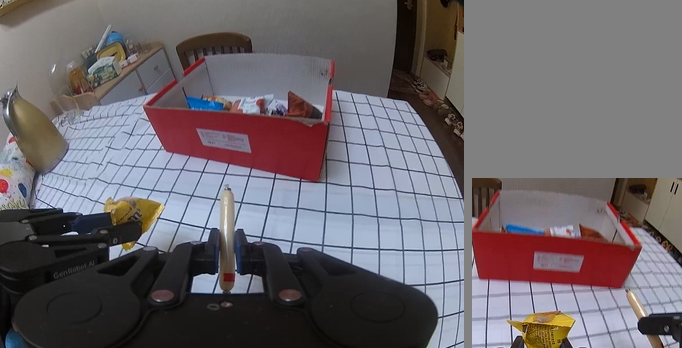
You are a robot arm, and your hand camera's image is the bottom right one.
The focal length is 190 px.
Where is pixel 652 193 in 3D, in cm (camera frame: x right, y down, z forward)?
(119.6, -110.9, 260.7)

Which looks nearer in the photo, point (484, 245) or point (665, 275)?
point (484, 245)

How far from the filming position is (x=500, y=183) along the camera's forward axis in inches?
34.23

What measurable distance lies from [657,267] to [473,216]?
3.405 feet

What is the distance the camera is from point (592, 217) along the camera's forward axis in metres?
0.493

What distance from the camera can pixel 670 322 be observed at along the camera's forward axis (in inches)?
5.69

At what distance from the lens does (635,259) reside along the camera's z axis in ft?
1.068

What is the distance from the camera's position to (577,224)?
1.644ft

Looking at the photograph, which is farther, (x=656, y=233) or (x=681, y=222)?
(x=656, y=233)

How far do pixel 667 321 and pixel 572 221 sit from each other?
392mm

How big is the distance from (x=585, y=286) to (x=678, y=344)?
0.223m

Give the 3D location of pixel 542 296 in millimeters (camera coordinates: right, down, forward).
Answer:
(-61, 58, 316)

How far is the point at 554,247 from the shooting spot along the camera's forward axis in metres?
0.286

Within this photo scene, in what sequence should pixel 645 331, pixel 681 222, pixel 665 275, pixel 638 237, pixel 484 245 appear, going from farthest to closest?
pixel 681 222 → pixel 638 237 → pixel 665 275 → pixel 484 245 → pixel 645 331

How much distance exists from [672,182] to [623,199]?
43.39 inches

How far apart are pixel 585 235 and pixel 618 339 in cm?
23.8

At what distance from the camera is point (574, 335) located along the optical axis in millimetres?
269

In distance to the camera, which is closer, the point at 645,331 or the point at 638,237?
the point at 645,331

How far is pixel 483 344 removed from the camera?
219 millimetres

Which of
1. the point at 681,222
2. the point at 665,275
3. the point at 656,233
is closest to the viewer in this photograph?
the point at 665,275

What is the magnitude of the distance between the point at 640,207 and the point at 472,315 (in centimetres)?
284.3

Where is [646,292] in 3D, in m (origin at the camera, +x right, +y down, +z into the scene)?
(0.157, 0.059, 0.391)

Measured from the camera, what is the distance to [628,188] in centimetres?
291.4
